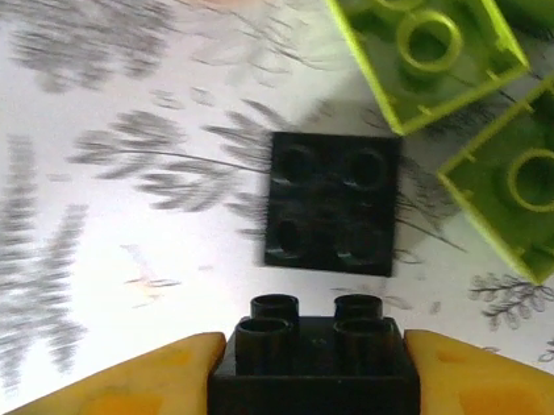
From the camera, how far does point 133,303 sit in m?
0.149

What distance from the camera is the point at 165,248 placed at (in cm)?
14.7

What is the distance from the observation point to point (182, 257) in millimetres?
146

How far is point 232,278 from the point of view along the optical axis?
5.62 inches

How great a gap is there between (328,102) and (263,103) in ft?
0.058

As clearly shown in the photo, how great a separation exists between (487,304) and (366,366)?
69 millimetres

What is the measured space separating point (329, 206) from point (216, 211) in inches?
1.56

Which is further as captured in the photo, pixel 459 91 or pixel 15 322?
pixel 15 322

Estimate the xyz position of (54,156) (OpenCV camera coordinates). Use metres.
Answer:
(-0.065, -0.015, 0.153)

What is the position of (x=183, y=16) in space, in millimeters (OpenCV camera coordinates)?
(-26, -54, 143)

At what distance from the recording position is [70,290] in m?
0.153

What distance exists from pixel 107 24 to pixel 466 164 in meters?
0.108

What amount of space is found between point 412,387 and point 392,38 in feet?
0.252

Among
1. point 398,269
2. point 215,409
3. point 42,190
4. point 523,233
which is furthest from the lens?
point 42,190

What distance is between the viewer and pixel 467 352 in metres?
0.081

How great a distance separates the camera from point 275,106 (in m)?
0.138

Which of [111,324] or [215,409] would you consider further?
[111,324]

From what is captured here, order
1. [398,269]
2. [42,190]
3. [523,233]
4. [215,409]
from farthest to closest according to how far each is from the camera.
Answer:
[42,190] > [398,269] > [523,233] > [215,409]

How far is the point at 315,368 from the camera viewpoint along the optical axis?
74mm

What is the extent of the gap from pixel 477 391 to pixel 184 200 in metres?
0.095

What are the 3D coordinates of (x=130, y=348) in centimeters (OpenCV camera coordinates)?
(-4.1, 3.9, 15.0)

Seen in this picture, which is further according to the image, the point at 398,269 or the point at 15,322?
the point at 15,322

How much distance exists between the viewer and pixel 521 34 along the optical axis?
4.89 inches
